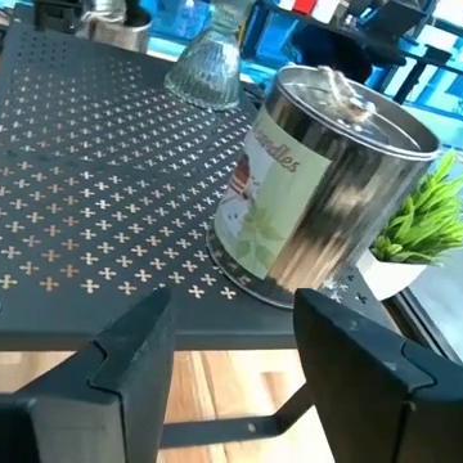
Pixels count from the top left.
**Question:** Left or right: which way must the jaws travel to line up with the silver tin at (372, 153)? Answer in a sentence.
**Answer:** For alignment with the silver tin at (372, 153), the direction of travel is right.

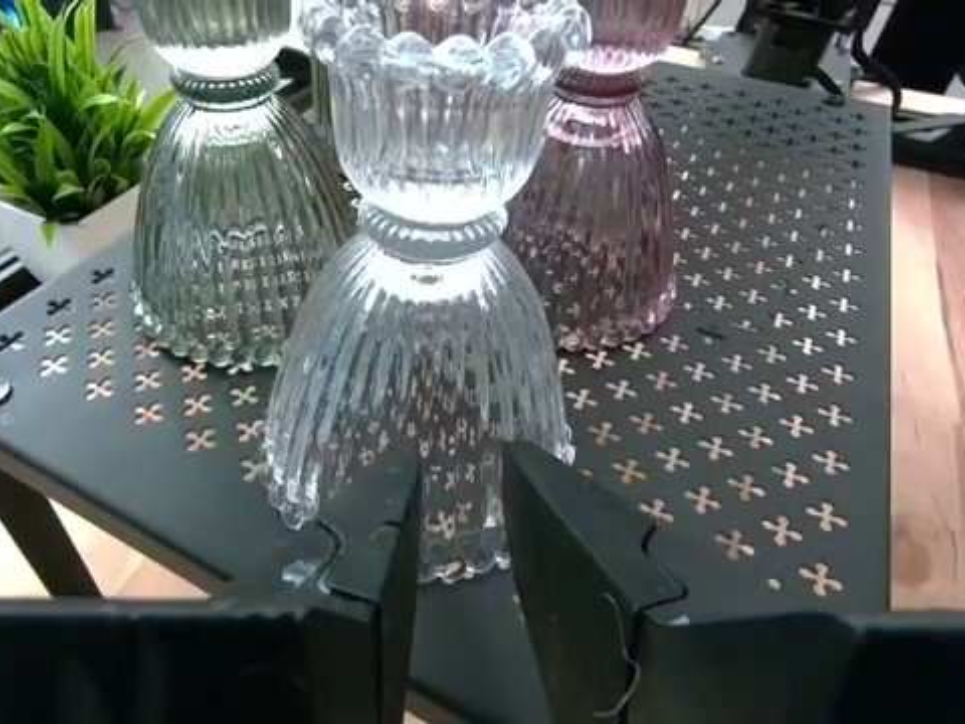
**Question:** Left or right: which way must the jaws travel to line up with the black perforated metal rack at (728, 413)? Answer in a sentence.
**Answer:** For alignment with the black perforated metal rack at (728, 413), the direction of travel is right.

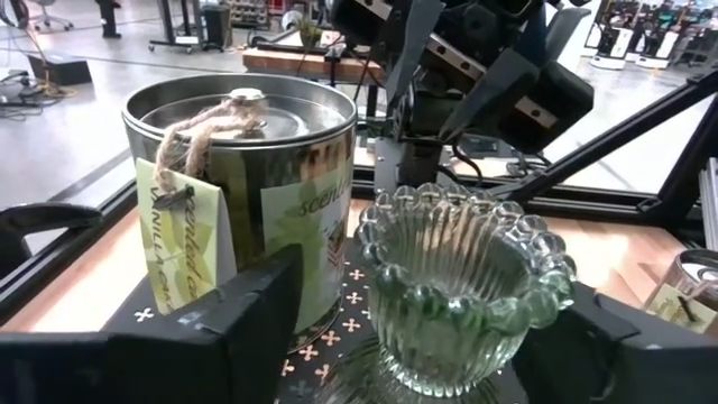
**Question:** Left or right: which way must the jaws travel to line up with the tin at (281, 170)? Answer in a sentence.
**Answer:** For alignment with the tin at (281, 170), the direction of travel is left.

